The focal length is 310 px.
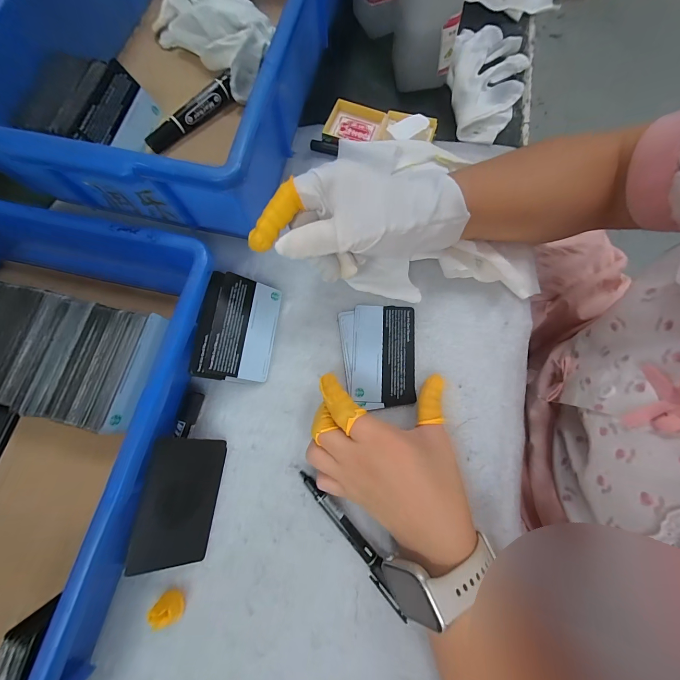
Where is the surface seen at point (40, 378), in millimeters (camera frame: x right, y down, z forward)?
(-208, 27, 214)

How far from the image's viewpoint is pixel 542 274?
388 millimetres

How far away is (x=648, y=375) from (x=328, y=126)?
1.162ft

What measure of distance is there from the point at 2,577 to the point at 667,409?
0.48 metres

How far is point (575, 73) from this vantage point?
4.153ft

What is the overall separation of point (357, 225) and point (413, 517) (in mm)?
193

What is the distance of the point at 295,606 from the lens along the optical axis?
0.750 feet

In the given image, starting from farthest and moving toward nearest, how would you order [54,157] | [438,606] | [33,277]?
[33,277], [54,157], [438,606]

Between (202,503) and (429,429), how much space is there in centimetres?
18.3

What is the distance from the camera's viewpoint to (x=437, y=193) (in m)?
0.22

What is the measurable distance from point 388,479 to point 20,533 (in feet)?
0.95

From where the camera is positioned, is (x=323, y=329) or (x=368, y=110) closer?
(x=323, y=329)

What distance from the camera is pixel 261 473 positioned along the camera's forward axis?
0.25 m

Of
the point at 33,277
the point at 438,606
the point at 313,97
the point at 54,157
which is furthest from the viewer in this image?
the point at 313,97

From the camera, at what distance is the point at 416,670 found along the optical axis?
8.67 inches

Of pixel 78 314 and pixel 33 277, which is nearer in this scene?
pixel 78 314

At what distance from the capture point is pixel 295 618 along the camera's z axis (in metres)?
0.23

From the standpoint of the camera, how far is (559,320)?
0.38 m

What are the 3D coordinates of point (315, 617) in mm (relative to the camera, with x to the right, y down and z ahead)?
(-18, 206, 228)

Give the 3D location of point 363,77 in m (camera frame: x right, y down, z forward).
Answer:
(0.027, -0.308, 0.361)

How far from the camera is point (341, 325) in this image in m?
0.28

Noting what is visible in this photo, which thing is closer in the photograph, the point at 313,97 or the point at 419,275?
the point at 419,275

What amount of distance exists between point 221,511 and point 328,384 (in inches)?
5.40
